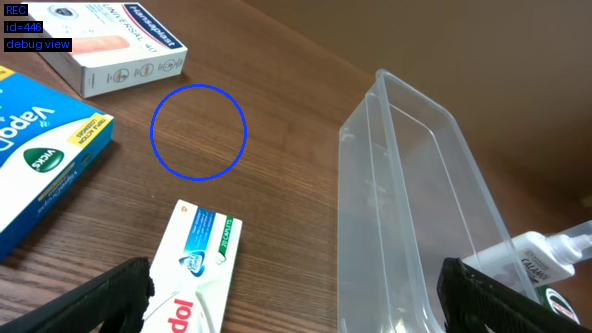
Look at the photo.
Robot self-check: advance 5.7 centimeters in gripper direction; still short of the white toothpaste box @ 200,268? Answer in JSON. {"answer": true}
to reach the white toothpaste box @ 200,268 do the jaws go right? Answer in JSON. {"answer": false}
